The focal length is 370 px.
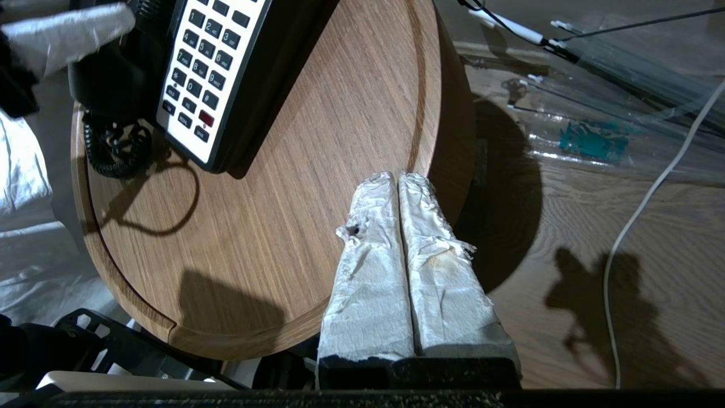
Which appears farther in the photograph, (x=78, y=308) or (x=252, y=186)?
(x=78, y=308)

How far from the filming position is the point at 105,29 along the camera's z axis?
242 millimetres

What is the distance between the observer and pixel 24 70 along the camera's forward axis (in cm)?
22.4

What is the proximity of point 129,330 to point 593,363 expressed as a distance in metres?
0.85

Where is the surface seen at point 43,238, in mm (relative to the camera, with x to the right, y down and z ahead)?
(-482, 47, 547)

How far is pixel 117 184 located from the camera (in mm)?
378

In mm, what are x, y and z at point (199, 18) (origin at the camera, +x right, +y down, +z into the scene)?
(-119, -139, 265)

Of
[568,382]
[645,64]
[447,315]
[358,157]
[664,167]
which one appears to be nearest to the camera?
[447,315]

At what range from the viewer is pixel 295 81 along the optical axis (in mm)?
286

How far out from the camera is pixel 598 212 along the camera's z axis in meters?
0.71

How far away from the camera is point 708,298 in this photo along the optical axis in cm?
63.6

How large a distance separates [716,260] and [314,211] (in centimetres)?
75.9

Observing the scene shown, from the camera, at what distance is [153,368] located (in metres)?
0.51

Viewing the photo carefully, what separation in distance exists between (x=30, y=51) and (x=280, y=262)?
0.21 meters

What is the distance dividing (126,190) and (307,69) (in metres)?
0.24

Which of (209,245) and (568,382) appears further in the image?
(568,382)

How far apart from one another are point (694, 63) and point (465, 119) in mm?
508

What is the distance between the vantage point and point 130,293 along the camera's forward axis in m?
0.35

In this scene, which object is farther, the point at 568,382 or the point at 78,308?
the point at 568,382

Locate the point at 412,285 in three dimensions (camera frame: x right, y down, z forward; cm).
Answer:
(1.2, 1.9, 8.6)

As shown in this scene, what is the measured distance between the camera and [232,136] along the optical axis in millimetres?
277

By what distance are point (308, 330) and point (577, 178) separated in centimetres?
68.0

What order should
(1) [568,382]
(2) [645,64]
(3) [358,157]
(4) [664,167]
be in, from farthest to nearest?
1. (1) [568,382]
2. (4) [664,167]
3. (2) [645,64]
4. (3) [358,157]
